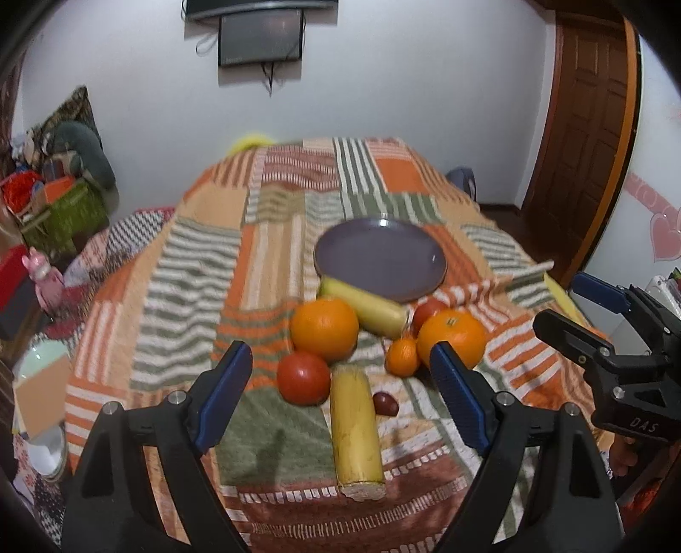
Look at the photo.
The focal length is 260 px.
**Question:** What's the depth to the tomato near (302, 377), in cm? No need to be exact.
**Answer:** In camera coordinates, the tomato near (302, 377) has a depth of 20 cm.

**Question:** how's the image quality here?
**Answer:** it's a bit soft and grainy, with dark rounded corners around the frame.

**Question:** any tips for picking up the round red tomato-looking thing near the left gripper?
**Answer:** grip it gently around its sides so it doesn't get squashed or roll away.

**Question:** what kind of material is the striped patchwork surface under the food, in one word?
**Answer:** fabric

